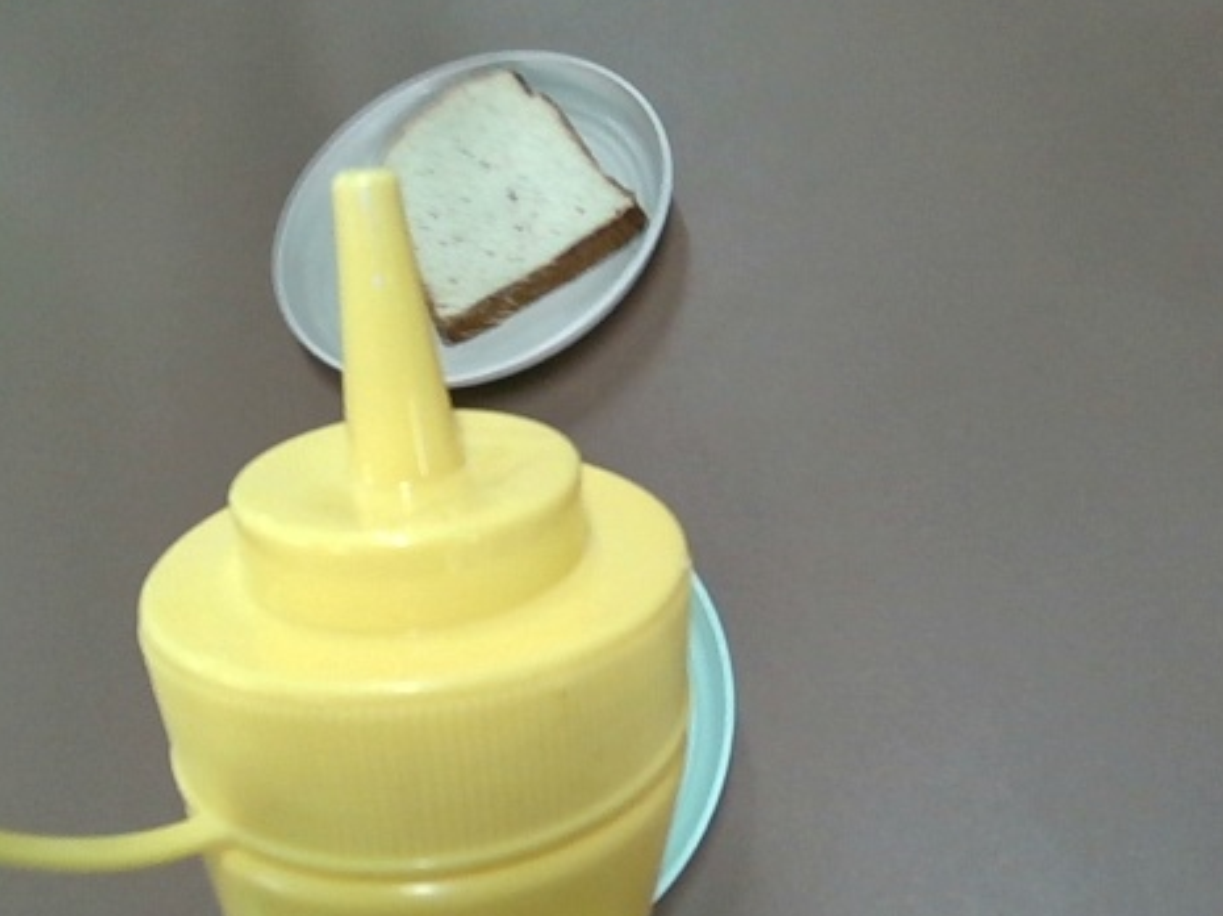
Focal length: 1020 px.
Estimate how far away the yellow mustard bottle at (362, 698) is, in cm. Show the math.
Actual size ≈ 5.2 cm
Edges: (159, 698), (685, 698)
Size in the image = 685 - 159 = 526 px
Depth = focal length * actual size / size in the image = 1020 * 5.2 / 526 = 10.1 cm
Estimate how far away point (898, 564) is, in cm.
38.4
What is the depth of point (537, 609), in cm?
9.8
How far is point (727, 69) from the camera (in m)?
0.51
